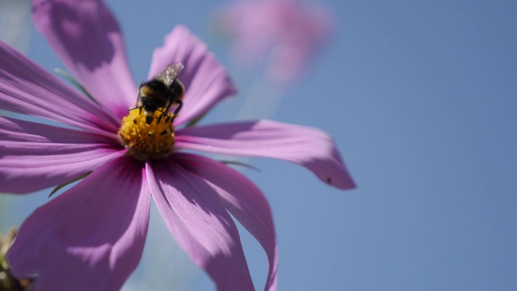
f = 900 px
Euclidean the bee @ column 161, row 93–the purple flower petal @ column 272, row 146:
25 mm
depth reading for the bee:
185 mm
camera proximity the spot at column 32, row 247 vs the purple flower petal @ column 272, row 146:
The spot at column 32, row 247
lens-to-flower disc florets distance:
181 mm
the spot at column 65, row 103 camera range:
174 mm
